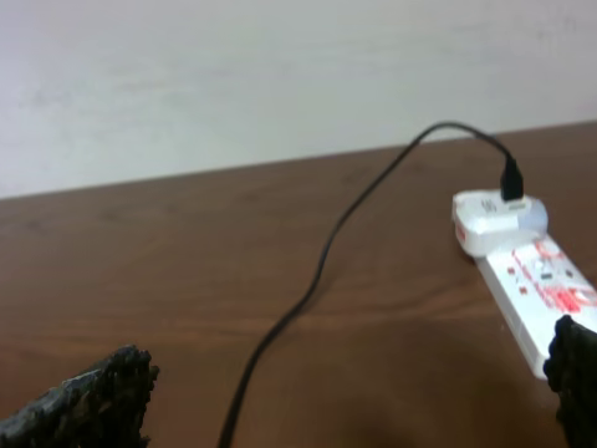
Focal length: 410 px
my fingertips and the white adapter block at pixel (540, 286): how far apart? ~24.9 centimeters
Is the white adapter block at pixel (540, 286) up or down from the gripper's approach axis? down
